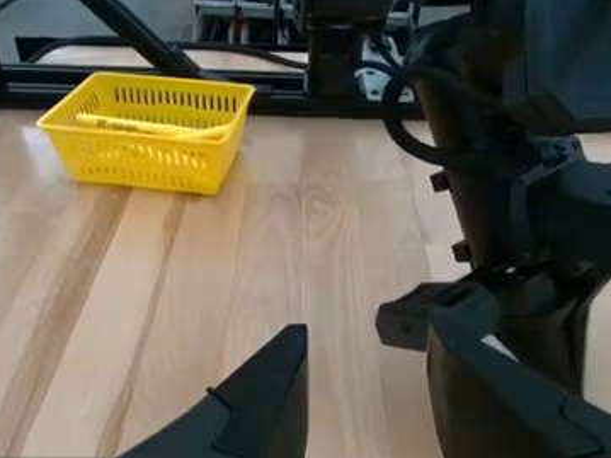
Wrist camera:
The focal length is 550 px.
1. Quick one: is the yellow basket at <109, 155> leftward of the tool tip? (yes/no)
yes
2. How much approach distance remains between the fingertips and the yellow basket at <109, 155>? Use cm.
34.1 cm
